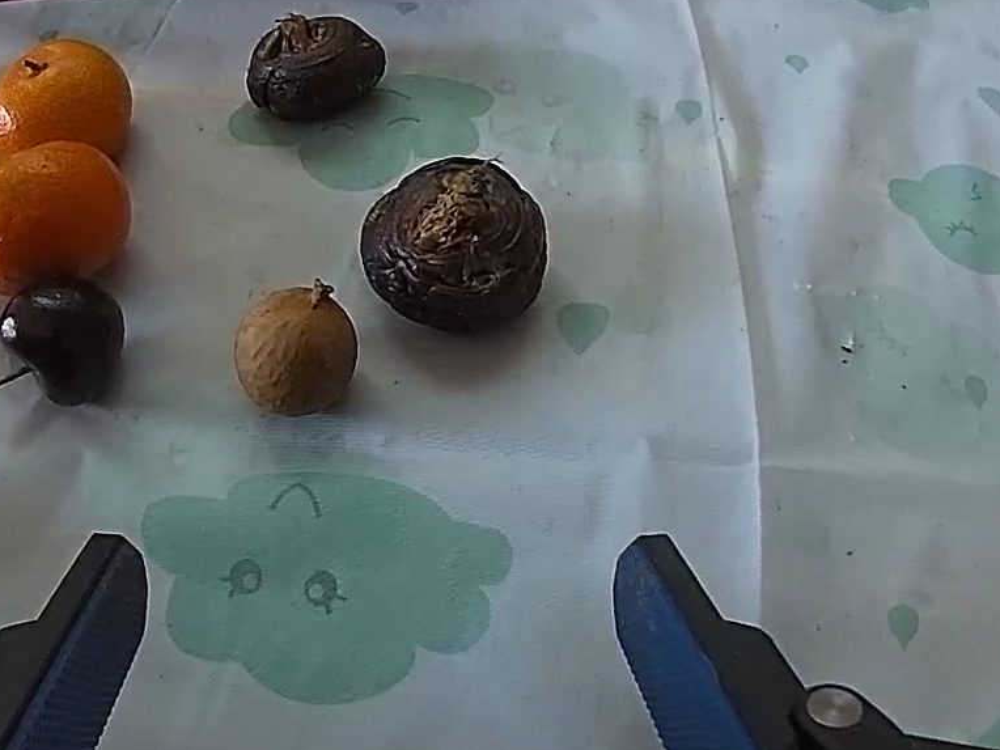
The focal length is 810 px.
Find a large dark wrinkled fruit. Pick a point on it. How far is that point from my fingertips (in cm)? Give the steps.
Where the fingertips would meet: pixel (388, 558), depth ≈ 12.9 cm
Large dark wrinkled fruit: pixel (453, 248), depth ≈ 15.8 cm
Forward = object depth - fingertip depth = 15.8 - 12.9 = 2.9 cm
Right of the fingertips ≈ 1.3 cm
Down from the fingertips ≈ -5.4 cm
Total distance = sqrt(forward^2 + right^2 + down^2) = sqrt(2.9^2 + 1.3^2 + (-5.4)^2) = 6.3 cm
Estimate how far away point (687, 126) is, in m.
0.202
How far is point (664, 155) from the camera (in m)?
0.197
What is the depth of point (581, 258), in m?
0.181
